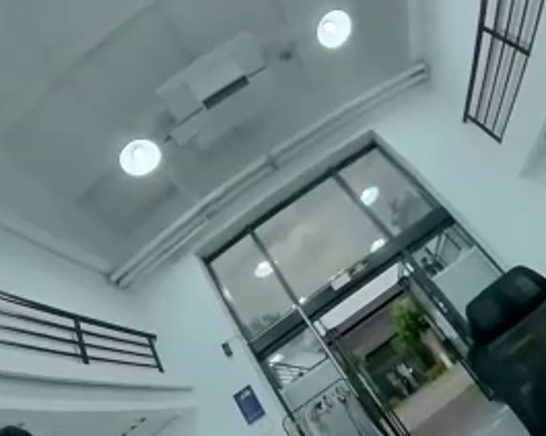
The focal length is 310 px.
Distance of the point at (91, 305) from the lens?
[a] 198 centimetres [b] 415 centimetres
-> b
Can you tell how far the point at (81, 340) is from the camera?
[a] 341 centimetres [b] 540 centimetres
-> a
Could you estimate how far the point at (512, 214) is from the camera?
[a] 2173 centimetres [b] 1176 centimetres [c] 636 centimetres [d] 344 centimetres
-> d
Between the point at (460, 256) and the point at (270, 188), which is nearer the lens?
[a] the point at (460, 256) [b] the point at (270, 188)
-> a
